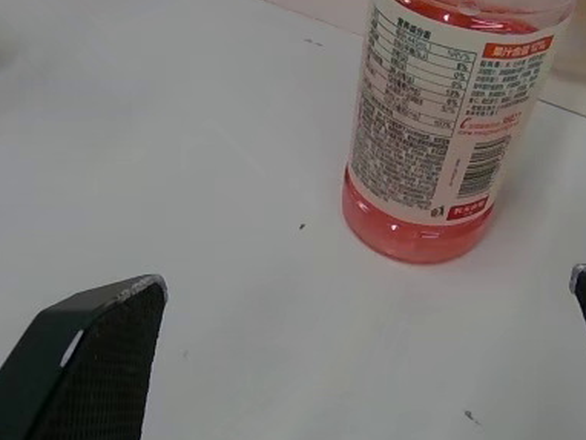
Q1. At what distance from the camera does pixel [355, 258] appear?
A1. 24.5 cm

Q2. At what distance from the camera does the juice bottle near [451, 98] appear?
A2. 18.5 cm

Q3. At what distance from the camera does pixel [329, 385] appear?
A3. 20.6 cm

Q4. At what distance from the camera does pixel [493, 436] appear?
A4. 19.3 cm

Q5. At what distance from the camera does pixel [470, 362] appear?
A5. 21.3 cm

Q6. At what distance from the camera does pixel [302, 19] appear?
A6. 36.4 cm

